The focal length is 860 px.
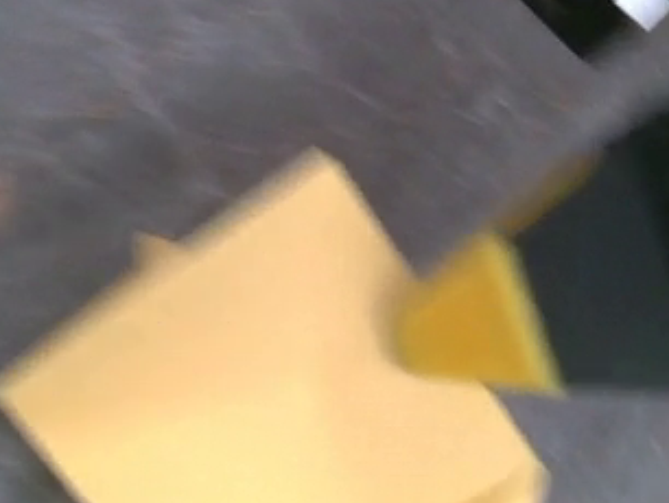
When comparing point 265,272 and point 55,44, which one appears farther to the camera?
point 55,44

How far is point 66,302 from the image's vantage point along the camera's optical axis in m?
0.238

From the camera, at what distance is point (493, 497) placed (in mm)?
216

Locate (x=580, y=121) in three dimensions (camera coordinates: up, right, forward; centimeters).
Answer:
(5.7, 10.7, 38.6)

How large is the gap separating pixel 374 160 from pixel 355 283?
0.116 metres

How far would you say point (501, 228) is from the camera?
0.641 ft

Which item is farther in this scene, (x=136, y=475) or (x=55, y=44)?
(x=55, y=44)

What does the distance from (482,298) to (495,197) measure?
6.29 inches

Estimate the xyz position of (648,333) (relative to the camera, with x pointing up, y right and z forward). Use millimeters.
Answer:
(-17, 65, 183)

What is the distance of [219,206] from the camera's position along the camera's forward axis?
275mm

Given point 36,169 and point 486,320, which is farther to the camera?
point 36,169

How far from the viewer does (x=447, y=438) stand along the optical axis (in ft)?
0.700

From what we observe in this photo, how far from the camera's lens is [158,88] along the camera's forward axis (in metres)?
0.278

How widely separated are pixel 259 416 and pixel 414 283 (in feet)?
0.163

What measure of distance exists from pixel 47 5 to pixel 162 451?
0.151 metres

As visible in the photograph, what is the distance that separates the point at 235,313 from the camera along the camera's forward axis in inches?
7.88

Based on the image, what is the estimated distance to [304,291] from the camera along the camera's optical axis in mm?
204

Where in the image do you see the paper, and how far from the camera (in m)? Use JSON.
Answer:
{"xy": [276, 462], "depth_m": 0.203}
